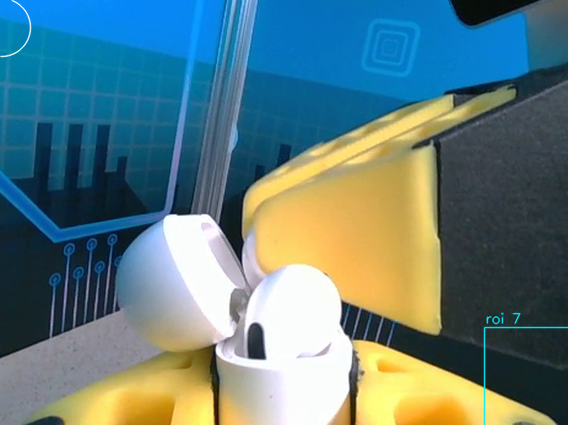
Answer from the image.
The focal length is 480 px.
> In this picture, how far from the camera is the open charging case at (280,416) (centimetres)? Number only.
6.6
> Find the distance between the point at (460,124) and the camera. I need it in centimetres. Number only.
8.8
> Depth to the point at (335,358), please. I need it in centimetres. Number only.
6.8
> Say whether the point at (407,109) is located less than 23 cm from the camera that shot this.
yep
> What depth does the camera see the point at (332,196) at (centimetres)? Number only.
9.2
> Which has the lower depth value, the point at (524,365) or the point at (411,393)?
point at (411,393)
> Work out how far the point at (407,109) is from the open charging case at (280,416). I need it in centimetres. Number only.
9.3
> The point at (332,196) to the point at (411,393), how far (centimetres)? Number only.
3.8
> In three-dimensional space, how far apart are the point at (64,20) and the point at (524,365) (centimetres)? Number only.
72.1
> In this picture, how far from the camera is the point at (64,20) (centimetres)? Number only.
53.6
